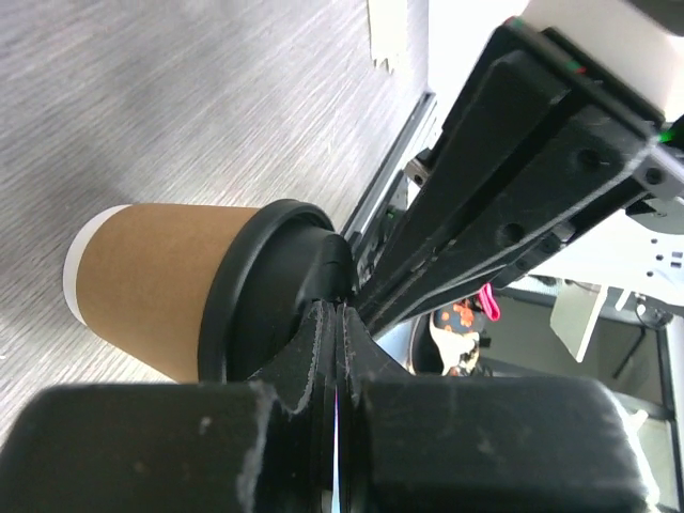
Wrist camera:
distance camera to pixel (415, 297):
160mm.
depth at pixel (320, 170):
369mm.
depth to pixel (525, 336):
4544mm.
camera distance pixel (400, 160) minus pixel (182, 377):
431mm.
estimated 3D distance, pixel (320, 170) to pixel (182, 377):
256mm.
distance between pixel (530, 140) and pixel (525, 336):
4888mm.
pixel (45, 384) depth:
172mm.
